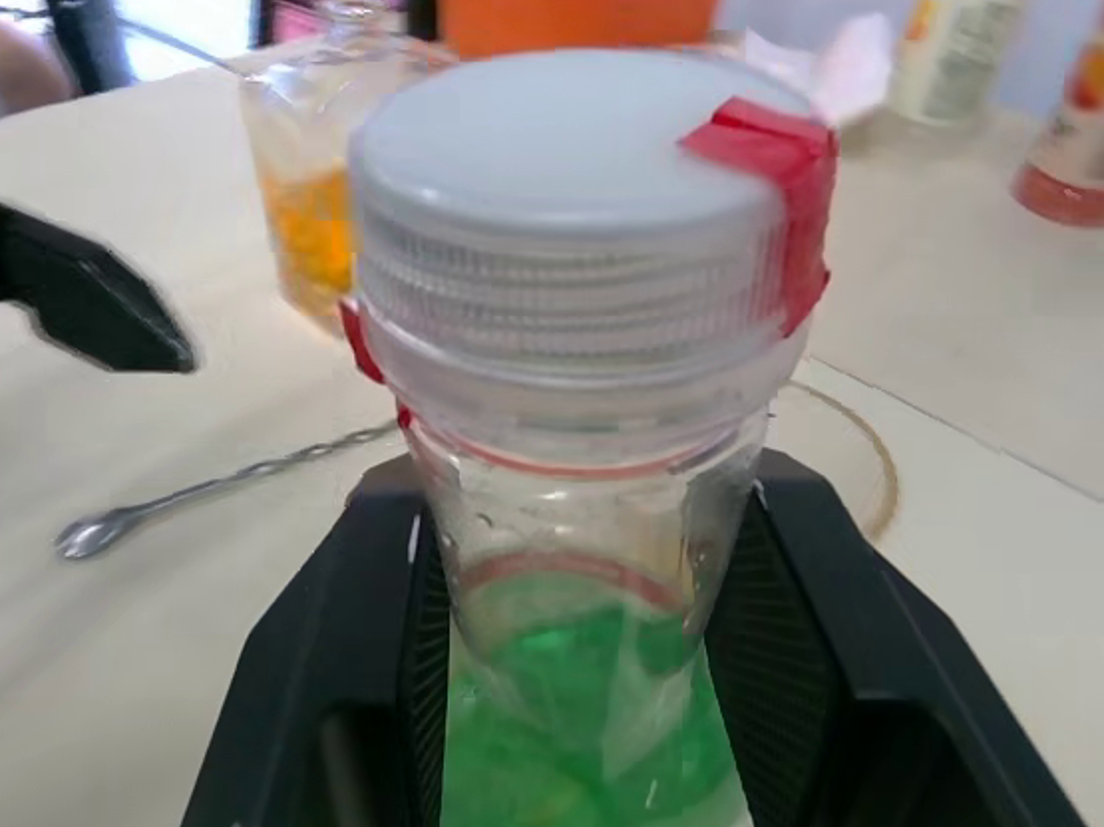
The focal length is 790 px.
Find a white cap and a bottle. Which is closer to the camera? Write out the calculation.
White cap: at (631, 283), depth: about 5.3 cm
Bottle: at (961, 28), depth: about 48.8 cm
Compare the depths: 5.3 < 48.8
Closer to the camera: white cap
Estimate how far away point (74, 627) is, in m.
0.260
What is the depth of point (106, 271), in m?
0.171
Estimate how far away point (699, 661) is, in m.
0.083
